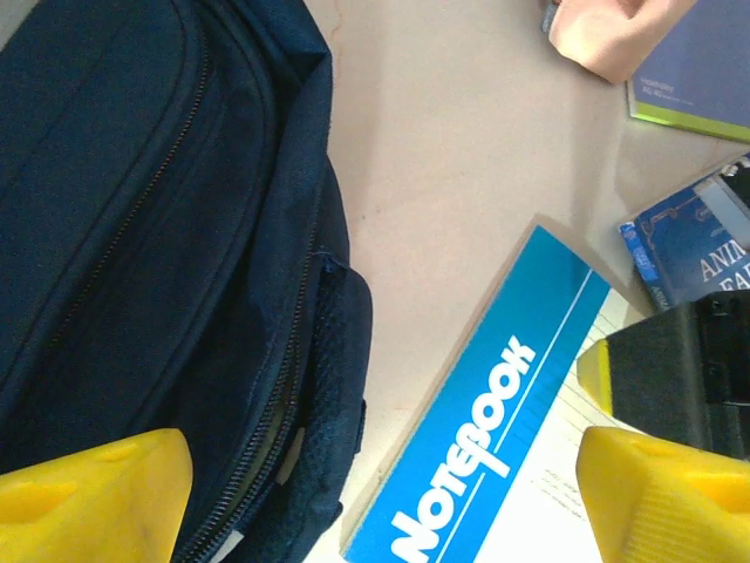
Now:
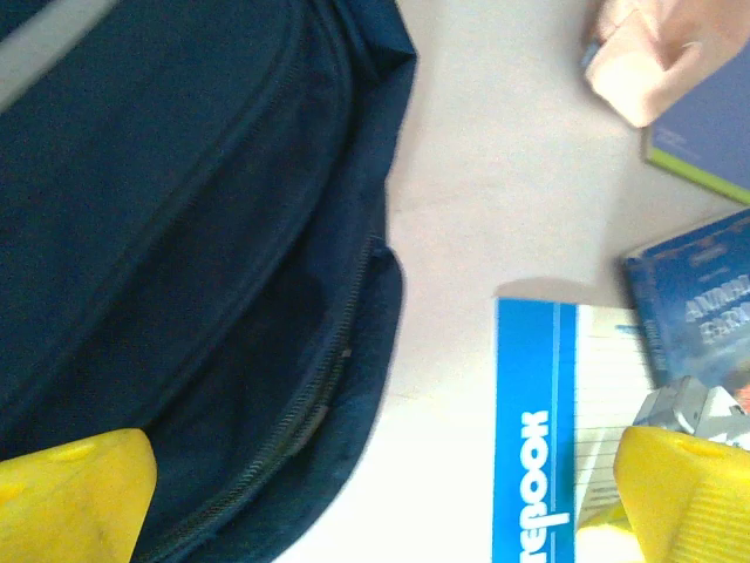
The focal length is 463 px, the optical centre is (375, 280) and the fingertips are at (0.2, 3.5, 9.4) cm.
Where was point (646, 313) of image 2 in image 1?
[650, 281]
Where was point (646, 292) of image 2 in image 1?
[646, 258]
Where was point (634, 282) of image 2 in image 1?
[632, 249]
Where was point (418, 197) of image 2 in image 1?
[384, 198]
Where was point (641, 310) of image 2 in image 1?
[645, 278]
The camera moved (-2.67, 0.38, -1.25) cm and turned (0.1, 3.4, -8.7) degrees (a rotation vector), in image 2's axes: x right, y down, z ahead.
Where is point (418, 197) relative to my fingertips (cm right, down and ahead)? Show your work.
In image 1: (384, 198)
Lens distortion: small
With the camera's turn undone = (384, 198) rotated by (-0.1, -3.4, 8.7) degrees = (369, 199)
Disparity in x = 369 − 418 = -49 px
Pixels from centre = 369 − 375 = -6 px
Depth = (focal length × move right − pixels from centre × move ahead) ÷ disparity = (463 × (-2.67) − (-6) × (-1.25)) ÷ (-49) = (-1236.21 − 7.5) ÷ (-49) = -1243.71 ÷ (-49) = 25.4 cm
Right of the camera = (x − centre x) × depth ÷ focal length = (418 − 375) × 25.4 ÷ 463 = 2.4 cm
Down from the camera = (y − centre y) × depth ÷ focal length = (197 − 280) × 25.4 ÷ 463 = -4.6 cm
From the fingertips = (right, down, depth) − fingertips = (2.4, -4.6, 25.4) − (0.2, 3.5, 9.4) = (2.2, -8.1, 16.0) cm
Is that point where the fingertips would close? no
